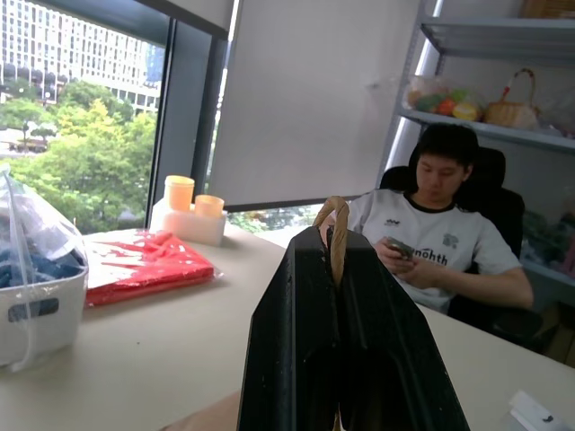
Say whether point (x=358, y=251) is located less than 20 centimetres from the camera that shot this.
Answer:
Yep.
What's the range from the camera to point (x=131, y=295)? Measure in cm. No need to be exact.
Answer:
Around 48 centimetres.
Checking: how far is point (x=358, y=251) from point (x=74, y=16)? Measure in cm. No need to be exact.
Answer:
Around 109 centimetres.
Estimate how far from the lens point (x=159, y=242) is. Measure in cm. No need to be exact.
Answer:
Around 62 centimetres.
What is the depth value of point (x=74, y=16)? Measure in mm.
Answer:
Around 875 millimetres.
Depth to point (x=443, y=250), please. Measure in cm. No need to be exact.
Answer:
Around 103 centimetres.
